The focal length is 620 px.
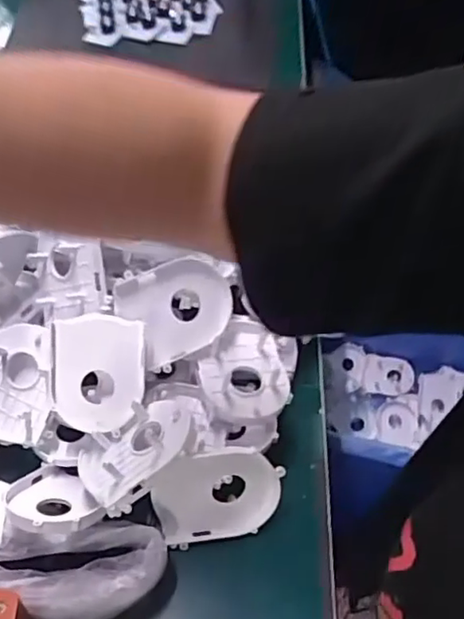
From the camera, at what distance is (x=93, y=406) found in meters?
0.42

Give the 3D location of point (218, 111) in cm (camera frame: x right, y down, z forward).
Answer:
(-0.9, -8.9, 31.9)

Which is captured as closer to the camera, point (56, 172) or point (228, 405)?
point (56, 172)

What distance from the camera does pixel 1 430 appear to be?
41.5 centimetres

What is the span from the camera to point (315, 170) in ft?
0.95

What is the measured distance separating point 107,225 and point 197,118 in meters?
0.06

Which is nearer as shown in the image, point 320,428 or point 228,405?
point 228,405

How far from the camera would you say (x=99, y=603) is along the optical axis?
0.34 meters

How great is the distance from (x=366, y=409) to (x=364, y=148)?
735 millimetres

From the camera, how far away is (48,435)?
0.42 m

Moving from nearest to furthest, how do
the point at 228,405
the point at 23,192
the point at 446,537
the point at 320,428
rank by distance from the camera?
the point at 446,537
the point at 23,192
the point at 228,405
the point at 320,428

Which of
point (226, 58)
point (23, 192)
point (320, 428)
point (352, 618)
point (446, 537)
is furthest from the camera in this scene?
point (226, 58)

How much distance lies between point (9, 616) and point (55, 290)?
0.25 meters

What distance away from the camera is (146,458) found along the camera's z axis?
1.263ft

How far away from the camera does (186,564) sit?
39.4cm

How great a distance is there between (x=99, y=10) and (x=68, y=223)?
2.372ft

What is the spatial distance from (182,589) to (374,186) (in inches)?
10.56

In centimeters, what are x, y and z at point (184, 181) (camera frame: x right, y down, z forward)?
(-2.4, -5.9, 31.7)

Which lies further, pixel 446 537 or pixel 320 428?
pixel 320 428

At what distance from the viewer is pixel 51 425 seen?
16.97 inches

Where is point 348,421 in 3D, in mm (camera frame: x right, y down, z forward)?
(178, 176, 985)

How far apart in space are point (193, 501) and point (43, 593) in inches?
4.73

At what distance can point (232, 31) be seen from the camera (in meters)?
1.13
